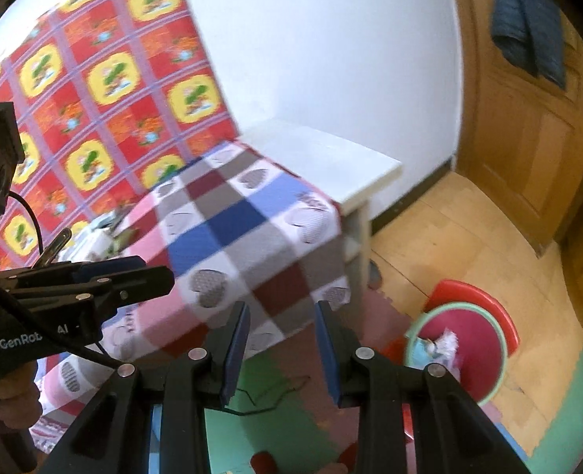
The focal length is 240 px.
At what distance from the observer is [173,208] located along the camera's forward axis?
408mm

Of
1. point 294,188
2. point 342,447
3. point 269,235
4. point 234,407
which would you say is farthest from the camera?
point 234,407

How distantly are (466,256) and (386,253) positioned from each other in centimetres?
44.4

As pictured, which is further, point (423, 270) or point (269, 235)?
point (423, 270)

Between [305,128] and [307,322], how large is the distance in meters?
0.406

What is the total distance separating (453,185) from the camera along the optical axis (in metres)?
1.340

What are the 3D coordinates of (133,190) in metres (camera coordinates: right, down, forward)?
(-0.391, -0.120, 0.501)

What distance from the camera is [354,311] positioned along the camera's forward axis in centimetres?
72.9

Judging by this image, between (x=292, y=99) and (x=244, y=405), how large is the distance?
3.606 feet

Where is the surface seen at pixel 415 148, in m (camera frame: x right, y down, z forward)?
(0.642, -0.458, 1.074)

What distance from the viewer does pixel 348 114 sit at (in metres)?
0.741

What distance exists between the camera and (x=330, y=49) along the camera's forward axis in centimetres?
56.4

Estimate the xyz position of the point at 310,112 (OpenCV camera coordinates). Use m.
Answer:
(0.061, -0.377, 0.662)

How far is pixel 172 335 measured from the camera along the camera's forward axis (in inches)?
10.34

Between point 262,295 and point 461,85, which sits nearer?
point 262,295

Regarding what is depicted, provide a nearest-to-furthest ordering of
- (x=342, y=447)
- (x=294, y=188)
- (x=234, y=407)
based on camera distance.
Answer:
(x=294, y=188)
(x=342, y=447)
(x=234, y=407)

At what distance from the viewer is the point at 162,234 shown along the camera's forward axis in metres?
0.365

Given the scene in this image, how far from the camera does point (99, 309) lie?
0.072m

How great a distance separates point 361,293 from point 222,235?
42.1 centimetres

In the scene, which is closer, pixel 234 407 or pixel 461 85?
pixel 234 407

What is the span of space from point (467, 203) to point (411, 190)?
425 millimetres

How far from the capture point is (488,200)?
3.881ft

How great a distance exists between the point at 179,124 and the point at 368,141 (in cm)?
68.7
